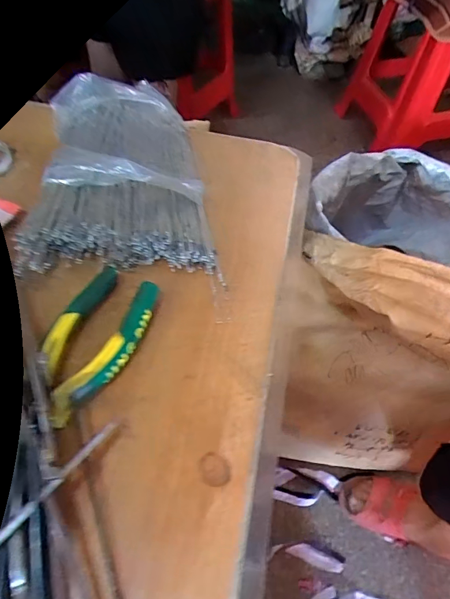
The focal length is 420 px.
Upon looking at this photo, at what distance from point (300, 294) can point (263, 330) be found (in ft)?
0.952

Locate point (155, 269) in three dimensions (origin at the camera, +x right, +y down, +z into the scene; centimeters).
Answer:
(-5.6, -2.4, 34.0)

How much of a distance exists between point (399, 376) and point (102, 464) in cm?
47.5

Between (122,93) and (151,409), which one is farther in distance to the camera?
(122,93)

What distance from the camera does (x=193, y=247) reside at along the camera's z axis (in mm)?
341

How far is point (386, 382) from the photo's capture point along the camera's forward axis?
618mm

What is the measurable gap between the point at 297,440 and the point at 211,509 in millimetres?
570

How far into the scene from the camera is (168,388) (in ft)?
0.935

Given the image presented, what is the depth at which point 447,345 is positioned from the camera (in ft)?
1.426

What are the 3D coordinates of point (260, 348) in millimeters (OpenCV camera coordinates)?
(26, 36, 308)

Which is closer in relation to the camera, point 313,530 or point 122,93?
point 122,93

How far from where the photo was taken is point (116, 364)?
0.278m

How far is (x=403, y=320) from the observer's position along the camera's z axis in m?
0.434

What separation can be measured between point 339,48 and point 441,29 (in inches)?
28.27

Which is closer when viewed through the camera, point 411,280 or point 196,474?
point 196,474

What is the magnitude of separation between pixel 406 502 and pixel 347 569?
0.160m

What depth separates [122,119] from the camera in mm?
408

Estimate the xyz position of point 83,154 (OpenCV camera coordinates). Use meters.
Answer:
(-0.121, -0.124, 0.360)

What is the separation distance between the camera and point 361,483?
32.03 inches

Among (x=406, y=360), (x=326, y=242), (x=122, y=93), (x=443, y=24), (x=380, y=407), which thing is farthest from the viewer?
(x=443, y=24)

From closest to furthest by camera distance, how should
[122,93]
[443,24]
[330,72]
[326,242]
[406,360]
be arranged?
[122,93], [326,242], [406,360], [443,24], [330,72]

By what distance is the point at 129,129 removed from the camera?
16.08 inches

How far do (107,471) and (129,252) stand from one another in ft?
0.555
